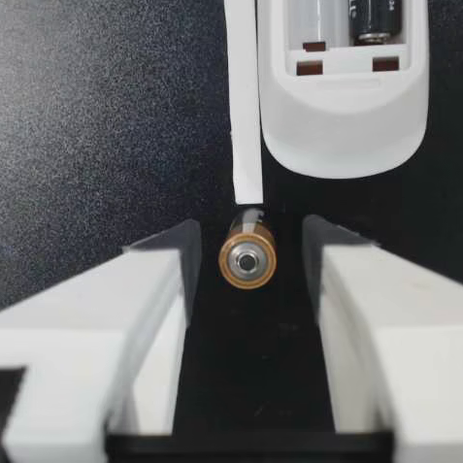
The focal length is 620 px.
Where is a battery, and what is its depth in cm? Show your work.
Pixel: (375, 16)
Edges: (350, 20), (401, 20)
Size in pixels = 401 - 350 = 51 px
True size: about 1.3 cm
Depth = focal length * true size / size in pixels = 620 * 1.3 / 51 = 15.8 cm
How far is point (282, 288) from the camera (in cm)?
19.8
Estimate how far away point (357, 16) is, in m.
0.164
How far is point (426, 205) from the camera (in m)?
0.192
